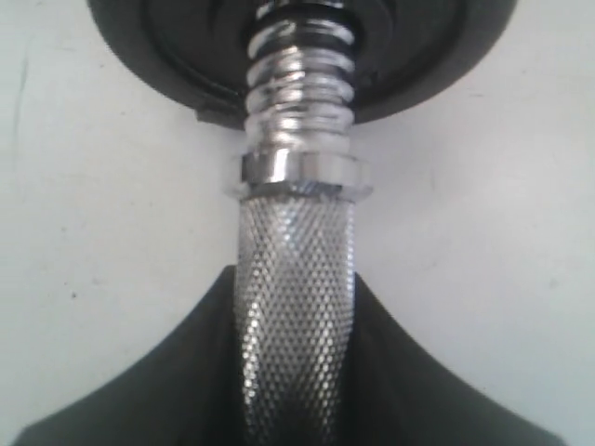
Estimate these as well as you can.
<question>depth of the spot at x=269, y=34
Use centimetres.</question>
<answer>~8.1cm</answer>
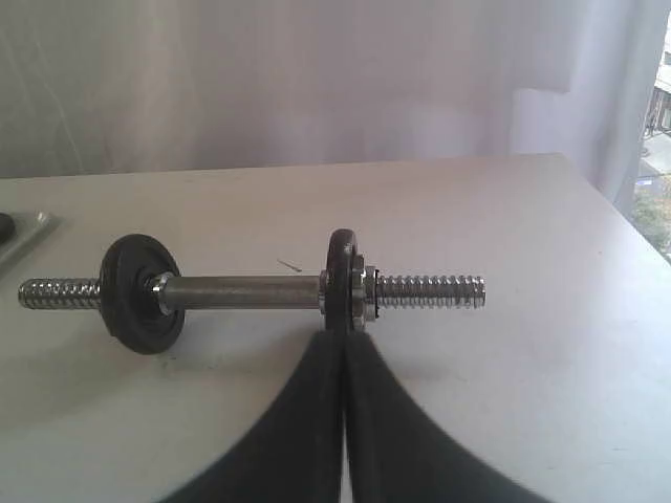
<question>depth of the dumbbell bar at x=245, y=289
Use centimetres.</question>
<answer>~38.2cm</answer>
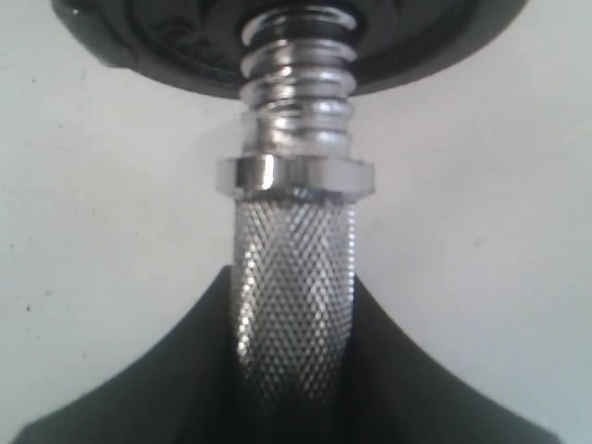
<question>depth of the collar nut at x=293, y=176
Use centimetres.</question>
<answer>~7.5cm</answer>
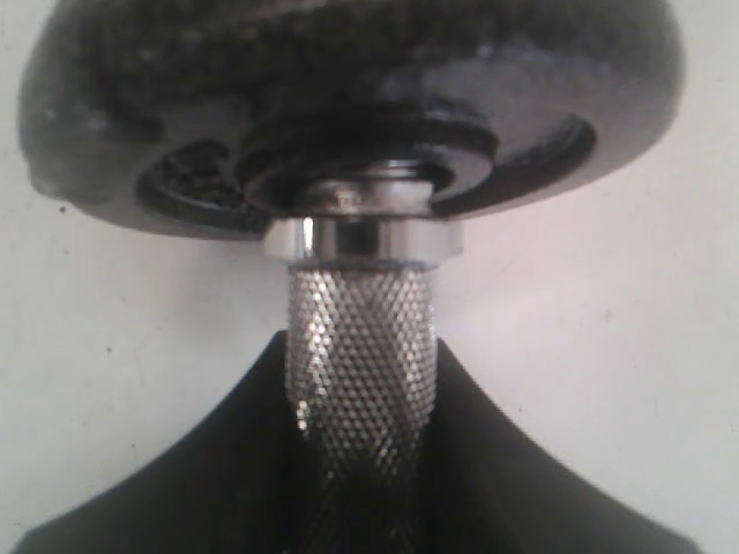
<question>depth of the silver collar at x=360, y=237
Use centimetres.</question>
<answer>~7.8cm</answer>
